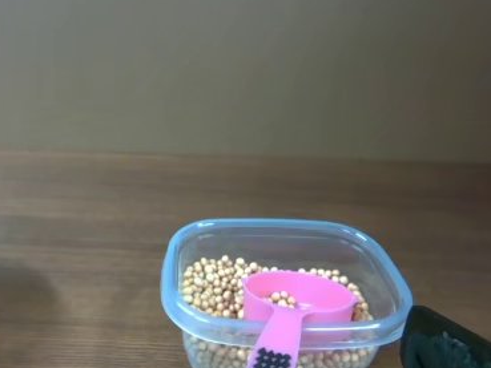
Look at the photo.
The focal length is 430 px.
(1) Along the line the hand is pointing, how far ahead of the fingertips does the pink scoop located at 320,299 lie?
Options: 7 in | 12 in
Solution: 7 in
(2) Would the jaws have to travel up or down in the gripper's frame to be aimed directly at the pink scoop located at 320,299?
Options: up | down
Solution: down
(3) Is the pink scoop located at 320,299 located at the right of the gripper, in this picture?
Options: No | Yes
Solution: Yes
